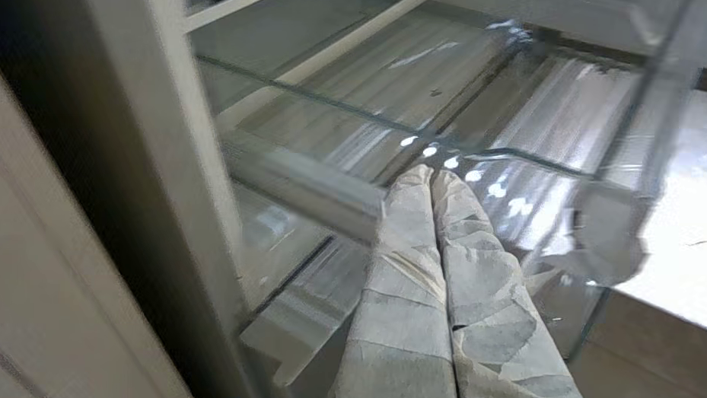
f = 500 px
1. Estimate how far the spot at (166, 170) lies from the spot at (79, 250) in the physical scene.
6.2 centimetres
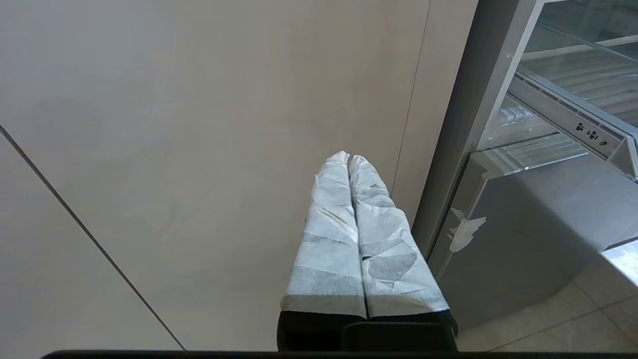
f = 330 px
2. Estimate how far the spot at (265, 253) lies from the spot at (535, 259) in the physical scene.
66.6 centimetres
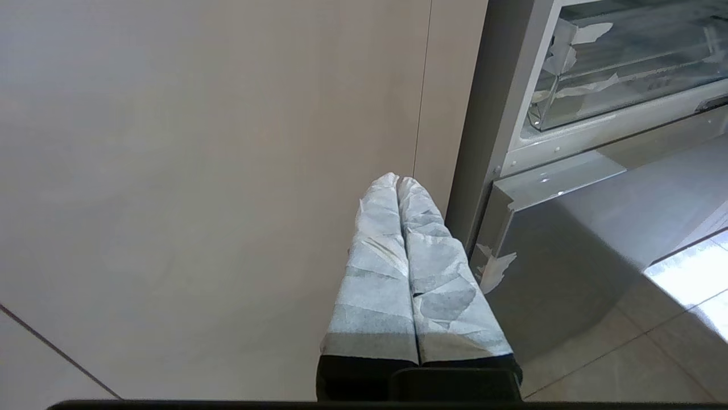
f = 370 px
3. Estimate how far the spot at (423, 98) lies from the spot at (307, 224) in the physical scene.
19.4 centimetres
